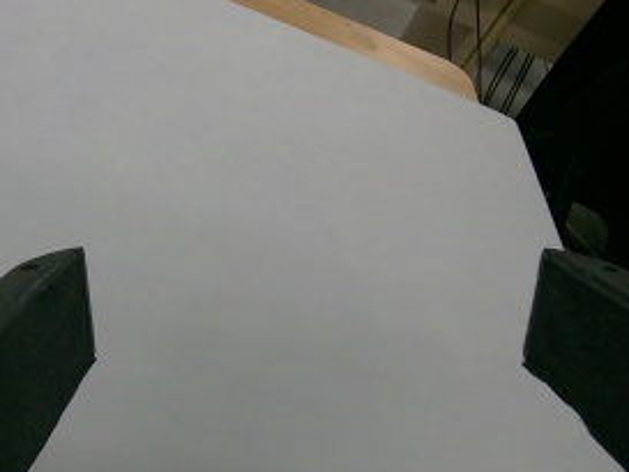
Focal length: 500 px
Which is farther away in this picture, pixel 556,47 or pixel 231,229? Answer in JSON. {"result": "pixel 556,47"}
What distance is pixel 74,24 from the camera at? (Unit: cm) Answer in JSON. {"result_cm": 23.7}
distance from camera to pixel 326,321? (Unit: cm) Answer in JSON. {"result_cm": 18.4}
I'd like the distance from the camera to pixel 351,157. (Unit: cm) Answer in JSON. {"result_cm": 25.6}
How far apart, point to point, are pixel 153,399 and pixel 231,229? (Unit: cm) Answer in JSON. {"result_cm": 7.5}
